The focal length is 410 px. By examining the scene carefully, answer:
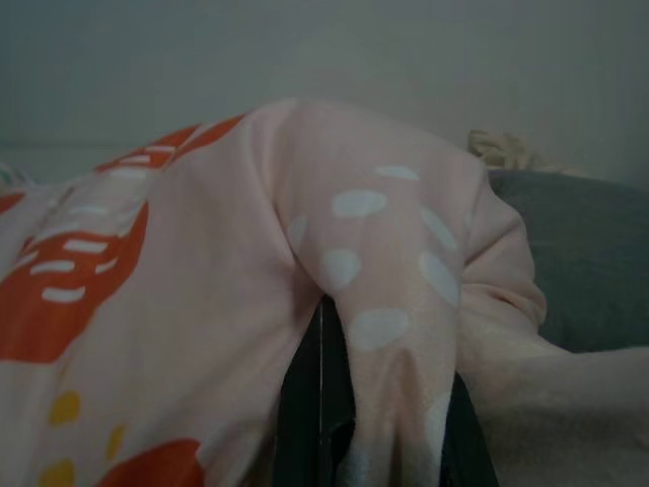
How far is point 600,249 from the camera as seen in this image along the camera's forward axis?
0.420 m

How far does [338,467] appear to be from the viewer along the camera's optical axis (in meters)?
0.065

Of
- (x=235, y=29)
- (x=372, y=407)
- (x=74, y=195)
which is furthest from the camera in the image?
(x=235, y=29)

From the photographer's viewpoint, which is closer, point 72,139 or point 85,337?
point 85,337

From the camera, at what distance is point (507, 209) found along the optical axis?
139mm

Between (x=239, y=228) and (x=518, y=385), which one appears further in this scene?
(x=239, y=228)

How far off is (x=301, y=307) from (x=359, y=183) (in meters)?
0.035

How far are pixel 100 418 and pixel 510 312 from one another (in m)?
0.110

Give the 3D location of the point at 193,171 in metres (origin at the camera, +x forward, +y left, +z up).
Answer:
(0.147, 0.046, 0.025)

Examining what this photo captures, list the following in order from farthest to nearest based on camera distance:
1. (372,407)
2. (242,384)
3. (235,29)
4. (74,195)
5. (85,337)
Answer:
(235,29)
(74,195)
(85,337)
(242,384)
(372,407)

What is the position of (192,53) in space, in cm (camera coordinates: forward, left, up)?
(82.9, 26.1, 38.4)

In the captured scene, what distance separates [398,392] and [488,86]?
954mm

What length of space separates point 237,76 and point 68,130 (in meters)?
0.382

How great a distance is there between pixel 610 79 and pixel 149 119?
1.000 meters

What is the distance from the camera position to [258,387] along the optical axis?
3.49 inches

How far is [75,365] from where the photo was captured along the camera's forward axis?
0.111m

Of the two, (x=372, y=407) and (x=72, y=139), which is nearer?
(x=372, y=407)

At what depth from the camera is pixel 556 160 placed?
0.971 m

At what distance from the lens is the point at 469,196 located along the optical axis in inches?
4.68

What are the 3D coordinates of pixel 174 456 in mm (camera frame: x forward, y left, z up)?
(85, 30, -44)

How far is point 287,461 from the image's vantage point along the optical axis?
61 mm

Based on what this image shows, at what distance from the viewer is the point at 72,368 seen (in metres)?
0.111

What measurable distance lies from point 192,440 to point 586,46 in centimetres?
106.3
